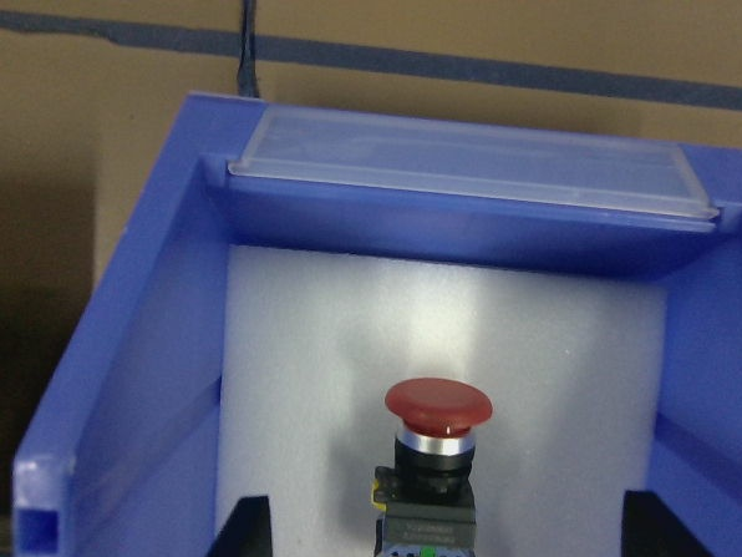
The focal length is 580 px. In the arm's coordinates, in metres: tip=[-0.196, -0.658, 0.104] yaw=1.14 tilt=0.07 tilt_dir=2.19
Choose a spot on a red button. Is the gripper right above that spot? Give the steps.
Red button: pixel (438, 408)
Where the gripper would land: (432, 461)
Offset right in the picture ≈ 0.003 m
Offset up in the picture ≈ 0.018 m
Picture right, in the arm's axes = (cos(yaw), sin(yaw)) = (cos(1.14), sin(1.14)) = (0.418, 0.909)
Picture up, in the arm's axes = (-sin(yaw), cos(yaw)) = (-0.909, 0.418)
Move = offset right · picture right + offset up · picture up = 0.003 · (0.418, 0.909) + 0.018 · (-0.909, 0.418) = (-0.015, 0.010) m
New position = tip + move = (-0.196, -0.658) + (-0.015, 0.010) = (-0.211, -0.648) m
Length of the move = √((-0.015)² + 0.010²) = 0.018 m
Lined up (within 0.02 m)? 0.018 < 0.02, so yes
